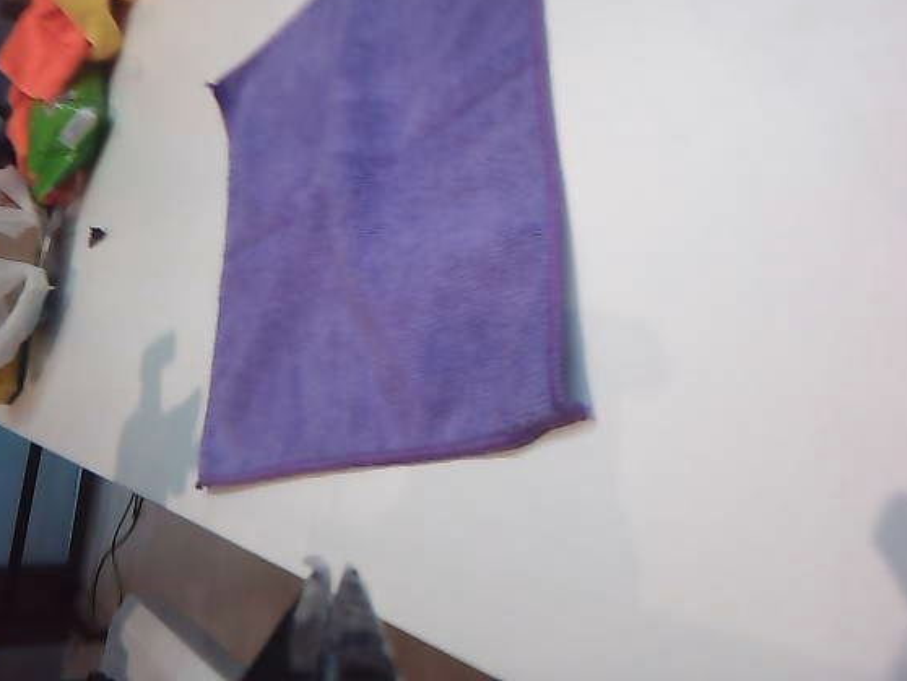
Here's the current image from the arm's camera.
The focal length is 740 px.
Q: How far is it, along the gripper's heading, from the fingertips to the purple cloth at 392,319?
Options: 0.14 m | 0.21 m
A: 0.21 m
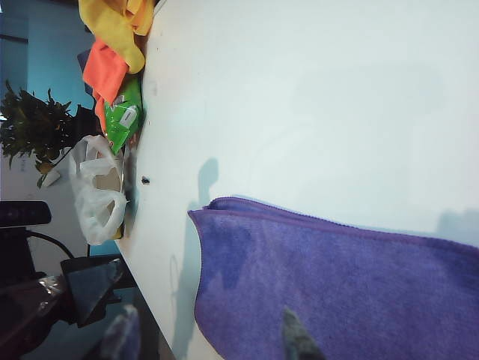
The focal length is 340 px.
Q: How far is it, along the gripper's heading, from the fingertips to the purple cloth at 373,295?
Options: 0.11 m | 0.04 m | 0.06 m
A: 0.06 m
